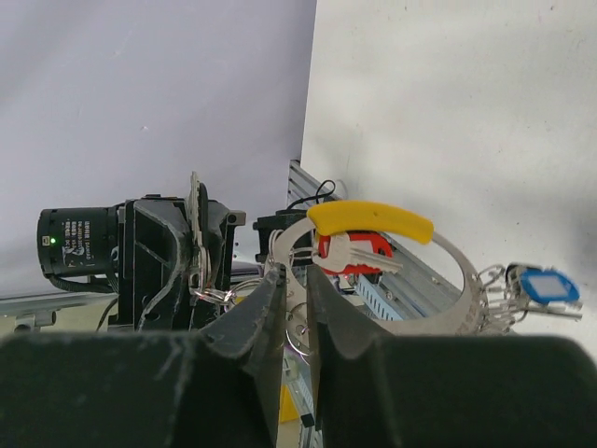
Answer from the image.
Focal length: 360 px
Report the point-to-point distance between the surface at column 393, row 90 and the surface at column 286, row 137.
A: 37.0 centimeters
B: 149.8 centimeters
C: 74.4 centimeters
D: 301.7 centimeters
A
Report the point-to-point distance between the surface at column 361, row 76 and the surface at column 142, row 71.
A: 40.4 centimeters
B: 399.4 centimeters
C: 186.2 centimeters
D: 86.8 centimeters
A
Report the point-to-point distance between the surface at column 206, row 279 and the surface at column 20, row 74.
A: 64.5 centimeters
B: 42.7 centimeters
A
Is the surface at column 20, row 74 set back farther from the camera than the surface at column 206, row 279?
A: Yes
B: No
A
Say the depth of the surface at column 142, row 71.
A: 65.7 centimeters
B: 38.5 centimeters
A
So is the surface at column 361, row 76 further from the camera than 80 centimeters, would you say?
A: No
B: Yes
A
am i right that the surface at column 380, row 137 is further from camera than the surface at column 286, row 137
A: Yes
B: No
B
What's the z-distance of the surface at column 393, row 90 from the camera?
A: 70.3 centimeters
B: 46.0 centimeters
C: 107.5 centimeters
B
